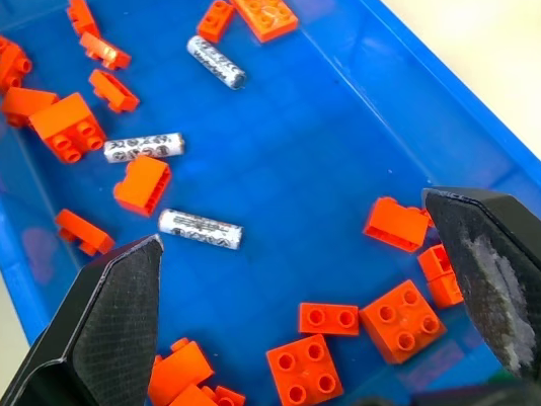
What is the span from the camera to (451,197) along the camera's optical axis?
0.291ft

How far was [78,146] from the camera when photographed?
22.7 centimetres

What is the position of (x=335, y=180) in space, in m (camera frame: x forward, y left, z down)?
(0.249, -0.040, -0.014)

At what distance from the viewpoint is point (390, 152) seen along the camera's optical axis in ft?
0.831

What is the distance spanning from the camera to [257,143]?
0.254m

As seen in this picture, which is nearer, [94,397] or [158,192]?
[94,397]

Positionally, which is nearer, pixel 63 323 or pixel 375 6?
pixel 63 323

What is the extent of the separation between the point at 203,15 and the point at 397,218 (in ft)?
0.647

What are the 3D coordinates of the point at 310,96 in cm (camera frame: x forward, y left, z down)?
(27.0, -2.7, -7.1)

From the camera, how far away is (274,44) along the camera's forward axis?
0.283 meters

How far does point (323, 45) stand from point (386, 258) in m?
0.149

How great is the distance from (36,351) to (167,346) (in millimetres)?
149

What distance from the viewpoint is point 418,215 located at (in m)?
0.222

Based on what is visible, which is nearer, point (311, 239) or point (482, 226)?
point (482, 226)

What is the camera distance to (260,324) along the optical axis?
20.9 cm

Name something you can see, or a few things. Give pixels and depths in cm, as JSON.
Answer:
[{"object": "batteries", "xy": [200, 229], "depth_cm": 21.3}]

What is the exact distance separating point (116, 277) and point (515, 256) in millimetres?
70

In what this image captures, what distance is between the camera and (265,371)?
0.200m
